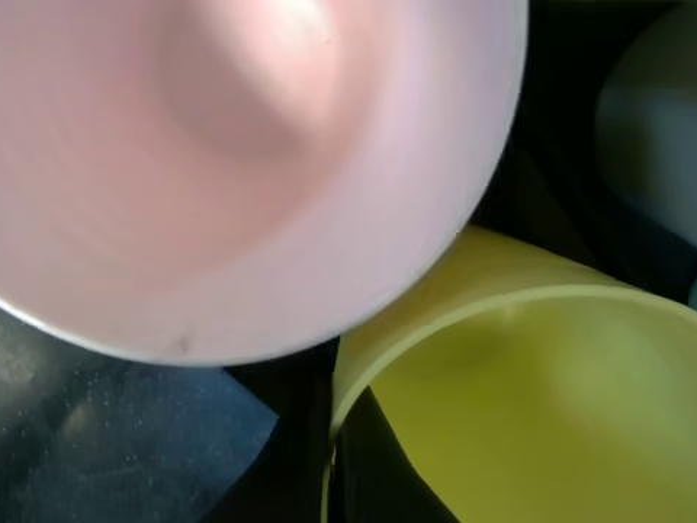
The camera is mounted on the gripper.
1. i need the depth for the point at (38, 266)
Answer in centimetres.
5.9 cm
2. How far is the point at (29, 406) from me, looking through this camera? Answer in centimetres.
15.7 cm
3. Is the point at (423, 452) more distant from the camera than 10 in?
nope
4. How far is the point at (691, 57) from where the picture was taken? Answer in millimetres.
115 mm
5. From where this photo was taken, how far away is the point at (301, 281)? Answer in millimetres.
65 mm
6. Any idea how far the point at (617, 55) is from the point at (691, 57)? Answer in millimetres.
28 mm
